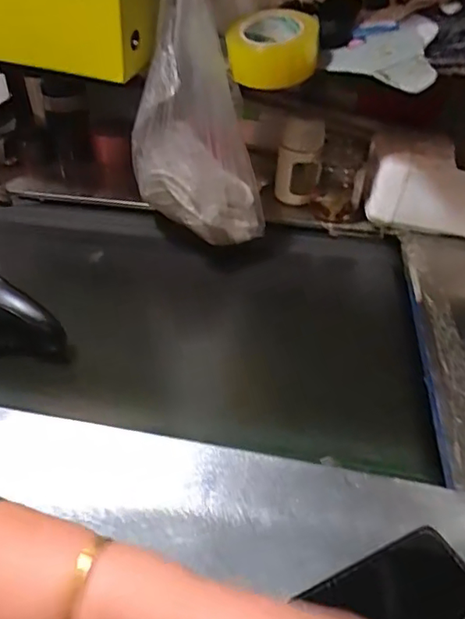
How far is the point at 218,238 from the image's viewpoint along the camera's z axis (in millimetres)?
833

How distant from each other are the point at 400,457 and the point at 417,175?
0.468 meters

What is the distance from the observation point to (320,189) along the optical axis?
0.991 meters

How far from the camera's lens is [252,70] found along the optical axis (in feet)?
2.390

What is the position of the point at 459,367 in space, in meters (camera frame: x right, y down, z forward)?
(0.272, 0.069, 0.692)

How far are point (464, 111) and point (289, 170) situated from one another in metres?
0.319

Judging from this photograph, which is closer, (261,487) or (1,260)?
(261,487)

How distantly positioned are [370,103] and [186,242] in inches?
15.35

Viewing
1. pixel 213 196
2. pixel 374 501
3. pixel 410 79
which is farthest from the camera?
pixel 213 196

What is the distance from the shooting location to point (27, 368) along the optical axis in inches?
27.26

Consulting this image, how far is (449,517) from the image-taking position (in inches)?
20.70

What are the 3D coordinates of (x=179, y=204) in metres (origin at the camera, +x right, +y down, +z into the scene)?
(-0.075, -0.148, 0.762)

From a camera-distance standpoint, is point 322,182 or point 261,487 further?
point 322,182

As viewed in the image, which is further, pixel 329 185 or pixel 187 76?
pixel 329 185

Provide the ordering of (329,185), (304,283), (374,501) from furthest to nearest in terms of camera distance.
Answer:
(329,185) > (304,283) > (374,501)

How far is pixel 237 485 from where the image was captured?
54.2cm

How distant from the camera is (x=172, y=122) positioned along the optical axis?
0.757 m

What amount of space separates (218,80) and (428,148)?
374 mm

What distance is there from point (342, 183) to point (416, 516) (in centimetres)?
59.1

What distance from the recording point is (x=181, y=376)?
2.724ft

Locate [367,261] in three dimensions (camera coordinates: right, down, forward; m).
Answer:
(0.215, -0.079, 0.901)

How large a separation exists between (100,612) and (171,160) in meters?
0.633

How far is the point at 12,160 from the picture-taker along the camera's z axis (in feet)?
3.417
